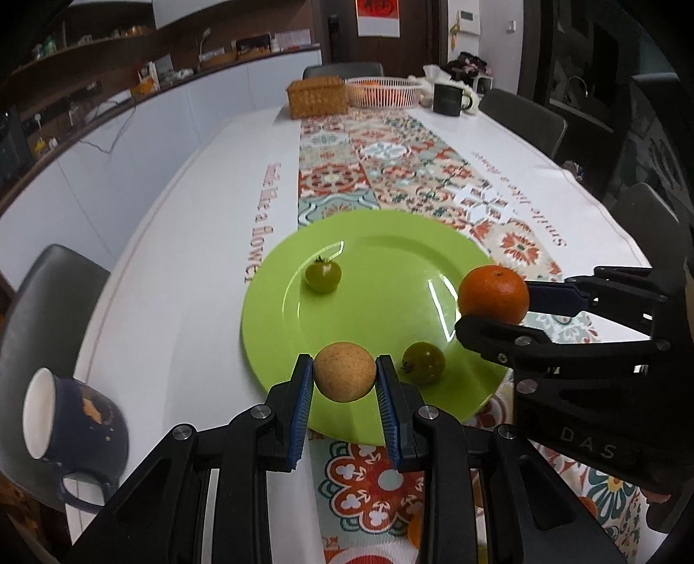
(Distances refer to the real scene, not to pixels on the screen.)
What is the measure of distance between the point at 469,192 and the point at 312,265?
258 mm

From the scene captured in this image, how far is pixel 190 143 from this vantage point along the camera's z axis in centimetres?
126.1

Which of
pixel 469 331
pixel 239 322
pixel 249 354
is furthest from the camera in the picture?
pixel 239 322

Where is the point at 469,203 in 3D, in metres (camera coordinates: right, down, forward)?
(0.164, -0.120, 0.307)

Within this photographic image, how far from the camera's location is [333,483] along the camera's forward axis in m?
0.14

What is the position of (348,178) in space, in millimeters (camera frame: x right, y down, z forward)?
(7, -165, 355)

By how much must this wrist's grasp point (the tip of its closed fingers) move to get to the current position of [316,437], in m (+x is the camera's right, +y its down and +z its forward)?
(-0.018, 0.060, 0.029)

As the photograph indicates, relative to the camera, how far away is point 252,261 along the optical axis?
264 millimetres

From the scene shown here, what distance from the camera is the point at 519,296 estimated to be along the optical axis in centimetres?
11.4

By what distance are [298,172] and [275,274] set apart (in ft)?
0.77

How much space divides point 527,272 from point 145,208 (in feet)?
4.30

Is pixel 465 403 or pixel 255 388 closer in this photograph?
pixel 465 403

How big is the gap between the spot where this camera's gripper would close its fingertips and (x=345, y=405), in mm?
45

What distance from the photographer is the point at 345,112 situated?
600mm

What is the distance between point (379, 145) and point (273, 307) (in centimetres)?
38.4

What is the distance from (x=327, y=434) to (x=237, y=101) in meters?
1.86

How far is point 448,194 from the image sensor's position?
0.32 m

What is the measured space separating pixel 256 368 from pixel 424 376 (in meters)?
0.11

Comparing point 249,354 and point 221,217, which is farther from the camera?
point 221,217

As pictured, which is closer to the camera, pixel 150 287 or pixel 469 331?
pixel 469 331

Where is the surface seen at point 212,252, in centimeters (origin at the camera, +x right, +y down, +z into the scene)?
(-15.3, -5.0, 28.1)

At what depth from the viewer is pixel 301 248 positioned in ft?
0.79

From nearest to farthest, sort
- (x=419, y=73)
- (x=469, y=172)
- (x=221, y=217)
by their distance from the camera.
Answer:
(x=221, y=217), (x=469, y=172), (x=419, y=73)

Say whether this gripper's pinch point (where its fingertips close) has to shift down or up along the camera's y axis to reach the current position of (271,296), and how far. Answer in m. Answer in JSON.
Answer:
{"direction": "up", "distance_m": 0.034}

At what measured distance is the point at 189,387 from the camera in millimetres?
183

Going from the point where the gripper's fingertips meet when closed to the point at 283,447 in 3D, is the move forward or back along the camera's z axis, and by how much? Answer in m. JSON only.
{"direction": "back", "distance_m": 0.067}

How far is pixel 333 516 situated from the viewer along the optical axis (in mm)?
125
